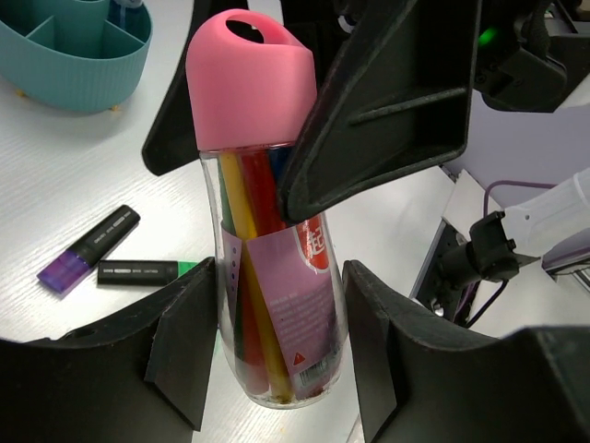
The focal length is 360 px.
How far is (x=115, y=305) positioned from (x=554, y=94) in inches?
14.76

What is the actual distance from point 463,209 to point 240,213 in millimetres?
701

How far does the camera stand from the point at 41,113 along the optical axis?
376mm

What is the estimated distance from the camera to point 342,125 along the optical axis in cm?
10.2

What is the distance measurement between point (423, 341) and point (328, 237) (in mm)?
66

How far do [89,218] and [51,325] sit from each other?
10.6 centimetres

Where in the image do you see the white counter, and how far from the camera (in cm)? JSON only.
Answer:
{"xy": [64, 185], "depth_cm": 35.7}

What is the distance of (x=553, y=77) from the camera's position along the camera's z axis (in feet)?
0.639

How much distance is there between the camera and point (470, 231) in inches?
20.93

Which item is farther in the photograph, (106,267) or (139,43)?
(139,43)

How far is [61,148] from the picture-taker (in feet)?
1.218

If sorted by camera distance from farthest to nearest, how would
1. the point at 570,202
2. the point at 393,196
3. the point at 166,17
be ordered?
the point at 393,196
the point at 166,17
the point at 570,202

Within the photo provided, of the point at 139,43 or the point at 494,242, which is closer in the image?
the point at 139,43

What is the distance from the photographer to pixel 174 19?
54.1 cm

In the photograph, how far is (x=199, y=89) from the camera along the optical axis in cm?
10.9

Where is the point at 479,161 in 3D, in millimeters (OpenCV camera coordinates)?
(390, -138, 767)

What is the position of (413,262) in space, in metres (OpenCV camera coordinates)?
(0.187, 0.058, 0.580)

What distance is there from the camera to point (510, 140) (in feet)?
2.339
